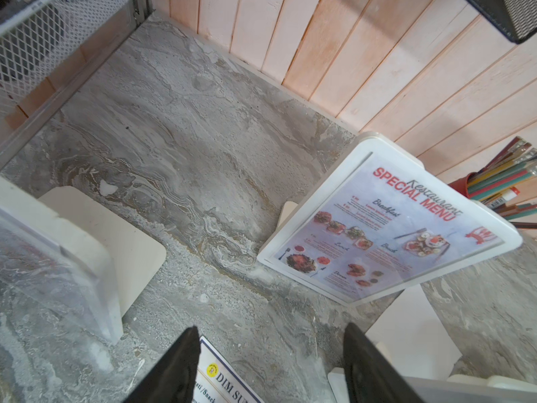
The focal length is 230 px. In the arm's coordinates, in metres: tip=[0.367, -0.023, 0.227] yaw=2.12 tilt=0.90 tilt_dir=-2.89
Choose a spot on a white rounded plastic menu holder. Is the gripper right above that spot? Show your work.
White rounded plastic menu holder: pixel (382, 230)
Spot straight below the gripper: (212, 314)
Gap right in the image ≈ 0.136 m
Gap up in the image ≈ 0.071 m
Image right, in the arm's axes = (cos(yaw), sin(yaw)) = (cos(2.12), sin(2.12)) = (-0.522, 0.853)
Image up, in the arm's axes = (-sin(yaw), cos(yaw)) = (-0.853, -0.522)
Move = gap right · image right + gap up · image up = 0.136 · (-0.522, 0.853) + 0.071 · (-0.853, -0.522) = (-0.132, 0.079) m
New position = tip + move = (0.367, -0.023) + (-0.132, 0.079) = (0.235, 0.056) m
Distance to move = √((-0.132)² + 0.079²) = 0.154 m
Lined up (within 0.02 m)? 0.154 ≥ 0.02, so no
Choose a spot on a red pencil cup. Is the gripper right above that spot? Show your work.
Red pencil cup: pixel (461, 182)
Spot straight below the gripper: (212, 314)
Gap right in the image ≈ 0.358 m
Gap up in the image ≈ 0.176 m
Image right, in the arm's axes = (cos(yaw), sin(yaw)) = (cos(2.12), sin(2.12)) = (-0.522, 0.853)
Image up, in the arm's axes = (-sin(yaw), cos(yaw)) = (-0.853, -0.522)
Move = gap right · image right + gap up · image up = 0.358 · (-0.522, 0.853) + 0.176 · (-0.853, -0.522) = (-0.337, 0.214) m
New position = tip + move = (0.367, -0.023) + (-0.337, 0.214) = (0.030, 0.191) m
Distance to move = √((-0.337)² + 0.214²) = 0.399 m
Lined up (within 0.02 m)? 0.399 ≥ 0.02, so no
